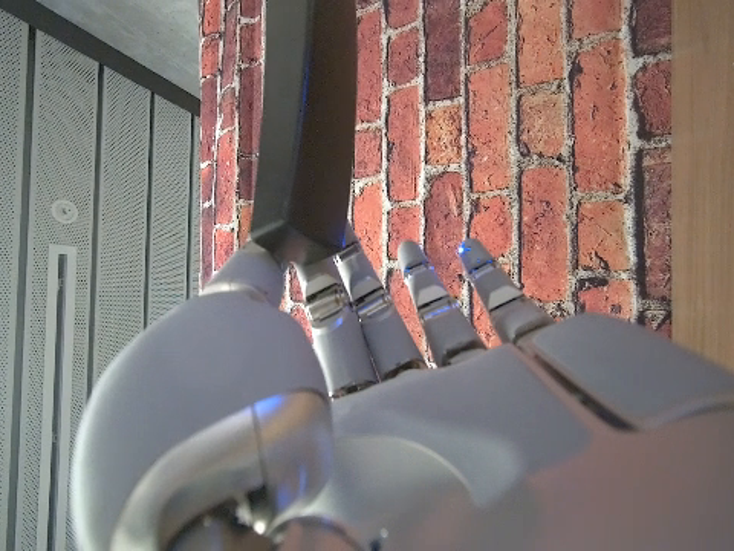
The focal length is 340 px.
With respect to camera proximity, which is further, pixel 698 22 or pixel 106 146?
pixel 106 146

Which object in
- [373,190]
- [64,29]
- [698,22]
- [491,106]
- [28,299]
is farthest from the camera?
[64,29]

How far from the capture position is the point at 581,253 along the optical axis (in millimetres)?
488

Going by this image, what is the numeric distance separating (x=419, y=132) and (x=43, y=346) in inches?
50.37

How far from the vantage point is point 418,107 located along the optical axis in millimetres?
588

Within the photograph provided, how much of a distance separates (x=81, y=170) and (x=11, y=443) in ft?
2.691

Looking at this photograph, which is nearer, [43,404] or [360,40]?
[360,40]

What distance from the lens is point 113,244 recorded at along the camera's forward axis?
3.937 ft

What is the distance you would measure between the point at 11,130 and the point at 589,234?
1.500 metres

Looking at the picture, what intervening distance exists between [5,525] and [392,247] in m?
1.365

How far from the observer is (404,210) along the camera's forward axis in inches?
23.09

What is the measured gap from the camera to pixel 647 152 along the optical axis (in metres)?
0.469

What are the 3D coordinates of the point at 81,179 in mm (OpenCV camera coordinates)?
(-990, -304, 1119)

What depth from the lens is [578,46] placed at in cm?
50.4

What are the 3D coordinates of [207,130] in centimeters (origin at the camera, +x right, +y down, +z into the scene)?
(-37.6, -31.0, 77.8)

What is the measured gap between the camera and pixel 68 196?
108.5 cm

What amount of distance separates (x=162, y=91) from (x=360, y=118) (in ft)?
3.997

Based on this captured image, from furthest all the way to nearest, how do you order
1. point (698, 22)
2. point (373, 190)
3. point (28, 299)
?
point (28, 299)
point (373, 190)
point (698, 22)

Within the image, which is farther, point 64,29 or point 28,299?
point 64,29

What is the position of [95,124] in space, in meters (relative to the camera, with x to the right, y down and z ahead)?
(-0.973, -0.494, 1.163)

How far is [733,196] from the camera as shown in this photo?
1.079 feet

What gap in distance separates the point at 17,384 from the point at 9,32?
97.9 centimetres

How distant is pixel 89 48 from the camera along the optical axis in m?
1.150
